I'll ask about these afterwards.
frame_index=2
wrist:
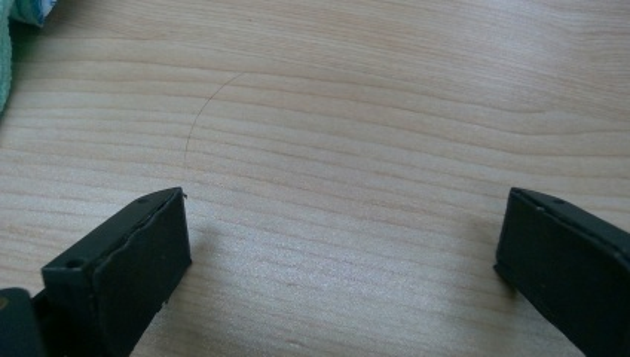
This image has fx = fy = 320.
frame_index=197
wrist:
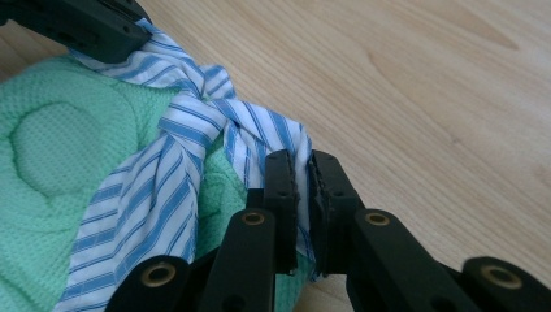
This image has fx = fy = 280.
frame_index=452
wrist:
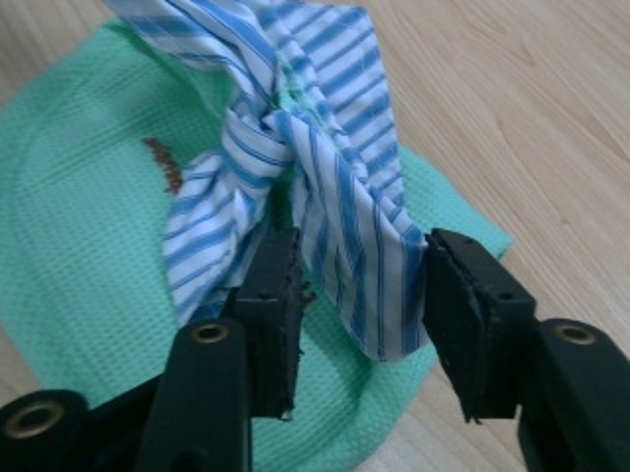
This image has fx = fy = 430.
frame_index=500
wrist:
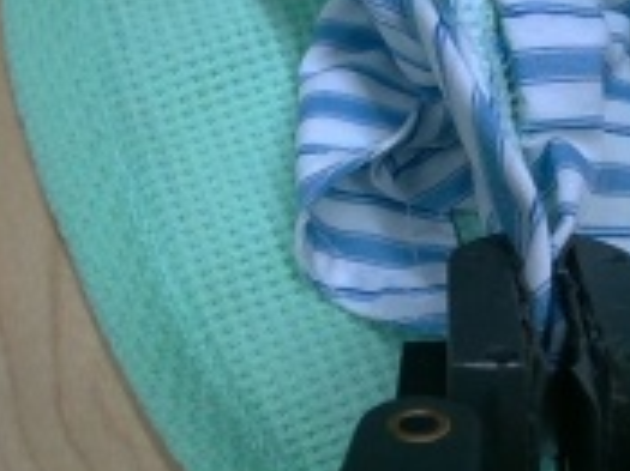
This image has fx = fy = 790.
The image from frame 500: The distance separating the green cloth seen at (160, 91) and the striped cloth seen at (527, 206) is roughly 6cm.
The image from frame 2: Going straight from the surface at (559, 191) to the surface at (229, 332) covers 11cm.
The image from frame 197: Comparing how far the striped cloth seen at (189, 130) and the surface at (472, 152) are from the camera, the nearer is the striped cloth seen at (189, 130).
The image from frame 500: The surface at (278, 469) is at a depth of 11cm.
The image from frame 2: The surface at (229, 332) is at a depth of 9cm.
